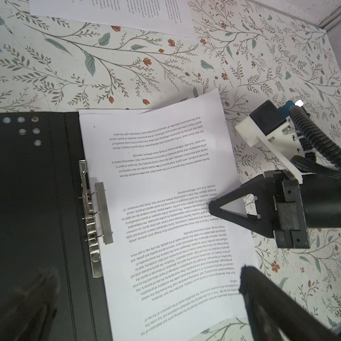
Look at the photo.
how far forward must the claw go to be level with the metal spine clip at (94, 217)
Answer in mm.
124 mm
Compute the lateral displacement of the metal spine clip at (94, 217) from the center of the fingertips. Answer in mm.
left: 69 mm
